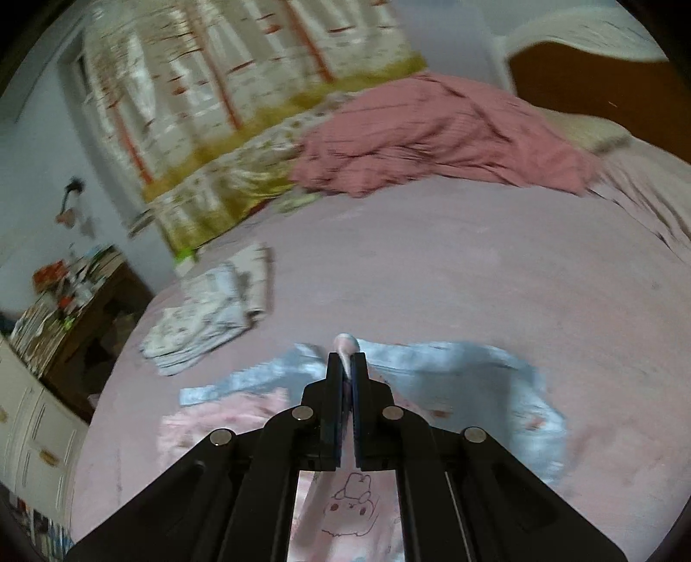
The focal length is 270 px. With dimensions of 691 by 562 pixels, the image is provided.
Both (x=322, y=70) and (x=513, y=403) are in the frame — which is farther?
(x=322, y=70)

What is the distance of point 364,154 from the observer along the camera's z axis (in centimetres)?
75.4

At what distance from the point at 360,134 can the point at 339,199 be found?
230 mm

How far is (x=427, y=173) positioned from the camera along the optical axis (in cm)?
71.4

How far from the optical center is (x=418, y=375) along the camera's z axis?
294 mm

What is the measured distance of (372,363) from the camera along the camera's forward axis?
1.099 ft

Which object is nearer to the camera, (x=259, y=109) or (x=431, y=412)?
(x=431, y=412)

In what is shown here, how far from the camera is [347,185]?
2.600ft

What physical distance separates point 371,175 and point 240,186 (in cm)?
66.1

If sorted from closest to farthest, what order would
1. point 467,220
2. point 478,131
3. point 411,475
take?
1. point 411,475
2. point 467,220
3. point 478,131

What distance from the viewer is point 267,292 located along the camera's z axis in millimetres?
571

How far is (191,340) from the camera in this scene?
47.3cm

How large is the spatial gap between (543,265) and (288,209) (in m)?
0.86

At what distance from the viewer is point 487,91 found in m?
0.53

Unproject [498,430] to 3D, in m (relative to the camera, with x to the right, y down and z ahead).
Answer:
(0.142, 0.128, 0.192)

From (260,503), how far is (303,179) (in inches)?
38.64

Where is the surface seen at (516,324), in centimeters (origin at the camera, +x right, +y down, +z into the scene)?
(21.2, 4.0, 28.0)

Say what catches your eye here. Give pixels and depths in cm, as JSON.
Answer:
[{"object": "bed", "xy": [454, 268], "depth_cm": 39.9}, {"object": "pants", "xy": [346, 515], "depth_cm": 8.4}]
